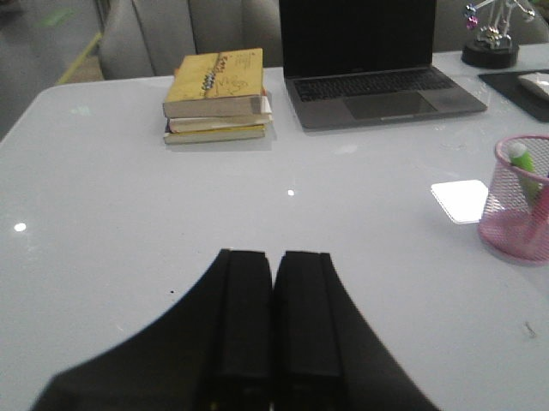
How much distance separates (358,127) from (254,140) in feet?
0.55

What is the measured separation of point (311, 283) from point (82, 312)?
13.98 inches

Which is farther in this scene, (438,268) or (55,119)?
(55,119)

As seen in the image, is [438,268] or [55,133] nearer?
[438,268]

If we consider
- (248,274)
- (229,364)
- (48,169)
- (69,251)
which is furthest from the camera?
(48,169)

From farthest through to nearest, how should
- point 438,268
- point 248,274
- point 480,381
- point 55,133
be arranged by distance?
point 55,133 > point 438,268 > point 480,381 > point 248,274

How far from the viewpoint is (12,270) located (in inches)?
17.26

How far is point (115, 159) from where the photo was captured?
0.62 metres

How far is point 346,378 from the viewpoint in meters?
0.07

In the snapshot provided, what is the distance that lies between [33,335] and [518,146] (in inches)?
18.38

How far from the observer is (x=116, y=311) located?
0.39 meters

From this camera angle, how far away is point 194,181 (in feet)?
1.84

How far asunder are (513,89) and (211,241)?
61.9 cm

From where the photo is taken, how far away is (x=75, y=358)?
13.75 inches

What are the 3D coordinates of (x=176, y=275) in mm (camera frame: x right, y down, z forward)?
(-99, 89, 421)

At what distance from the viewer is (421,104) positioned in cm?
70.3

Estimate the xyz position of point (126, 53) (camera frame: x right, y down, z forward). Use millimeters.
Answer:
(-360, -323, 1027)

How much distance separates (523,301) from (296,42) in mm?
592

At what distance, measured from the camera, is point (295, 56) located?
2.654 feet

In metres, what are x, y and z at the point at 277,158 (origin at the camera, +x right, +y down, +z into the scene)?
(0.003, -0.040, 0.599)

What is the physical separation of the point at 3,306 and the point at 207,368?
41.8cm

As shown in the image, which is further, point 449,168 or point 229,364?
point 449,168

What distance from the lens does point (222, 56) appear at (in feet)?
2.53
